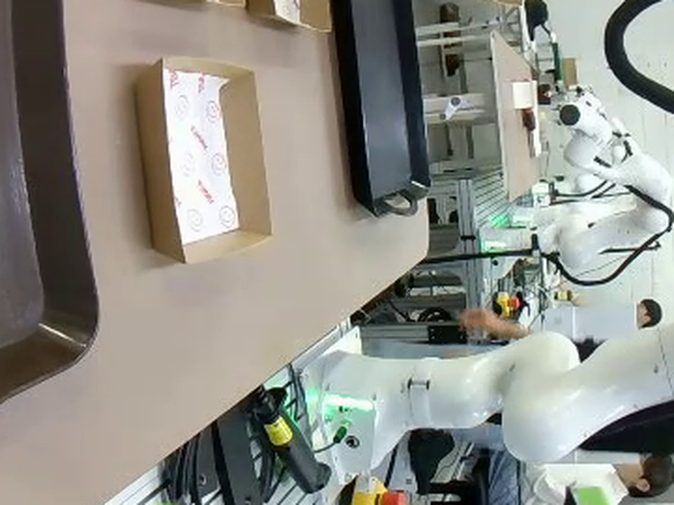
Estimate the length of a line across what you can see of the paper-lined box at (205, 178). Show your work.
True size ≈ 15.8 cm
Opposite edges: (191, 59), (215, 256)
Apparent size = √((215 - 191)² + (256 - 59)²) = 198 px
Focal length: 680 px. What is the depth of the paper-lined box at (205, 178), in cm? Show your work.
Depth = focal length · true size / apparent size = 680 · 15.8 / 198 = 54.3 cm
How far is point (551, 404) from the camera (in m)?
0.91
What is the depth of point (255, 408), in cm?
85.4
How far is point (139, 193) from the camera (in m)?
0.44
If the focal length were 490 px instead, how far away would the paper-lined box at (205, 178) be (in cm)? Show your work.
Depth = focal length · true size / apparent size = 490 · 15.8 / 198 = 39.1 cm
